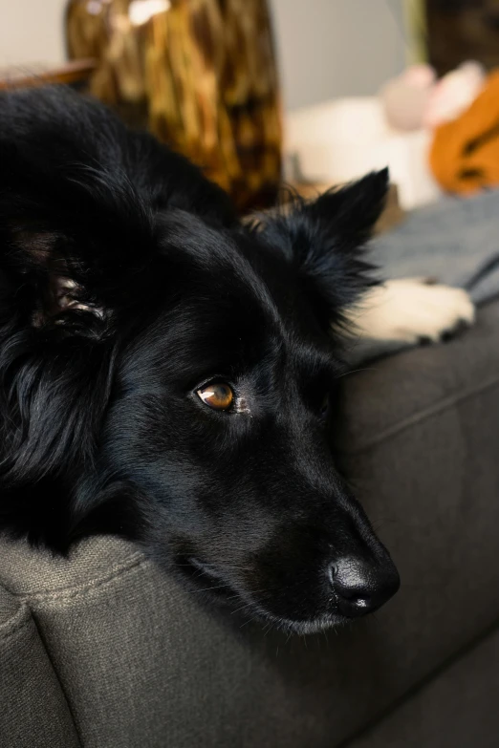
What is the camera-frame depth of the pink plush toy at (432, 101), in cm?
144.1
